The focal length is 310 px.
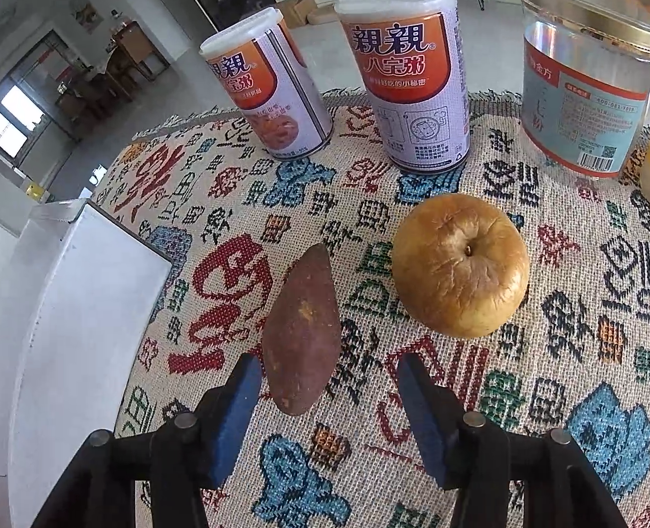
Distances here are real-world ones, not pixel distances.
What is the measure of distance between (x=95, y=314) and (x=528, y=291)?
0.274 m

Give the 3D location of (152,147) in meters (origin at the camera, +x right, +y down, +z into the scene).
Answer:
(-0.263, -0.182, 0.395)

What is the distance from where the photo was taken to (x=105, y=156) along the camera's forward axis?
6.923 feet

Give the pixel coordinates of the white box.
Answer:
(61, 337)

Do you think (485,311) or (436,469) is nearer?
(436,469)

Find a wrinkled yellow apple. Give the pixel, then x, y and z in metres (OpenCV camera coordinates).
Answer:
(461, 264), at (0.051, 0.000, 0.107)

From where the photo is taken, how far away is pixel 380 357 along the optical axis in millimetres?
151

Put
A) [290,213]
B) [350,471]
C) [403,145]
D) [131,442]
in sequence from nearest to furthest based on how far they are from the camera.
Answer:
[131,442]
[350,471]
[403,145]
[290,213]

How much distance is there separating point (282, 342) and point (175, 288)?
0.125 metres

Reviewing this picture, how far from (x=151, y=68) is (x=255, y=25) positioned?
4.139 meters

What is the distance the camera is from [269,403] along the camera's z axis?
0.160 meters

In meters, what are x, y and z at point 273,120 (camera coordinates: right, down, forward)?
(-0.037, -0.104, 0.204)

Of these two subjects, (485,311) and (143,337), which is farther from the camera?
(143,337)

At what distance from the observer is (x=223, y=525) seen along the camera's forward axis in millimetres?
130

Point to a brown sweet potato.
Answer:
(303, 330)

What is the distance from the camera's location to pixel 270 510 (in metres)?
0.129

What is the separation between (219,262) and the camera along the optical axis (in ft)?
0.727

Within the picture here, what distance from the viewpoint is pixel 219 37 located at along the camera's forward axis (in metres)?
0.160

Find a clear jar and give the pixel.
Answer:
[590,75]

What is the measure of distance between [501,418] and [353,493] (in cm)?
8.1

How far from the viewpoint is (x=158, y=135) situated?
0.410 metres
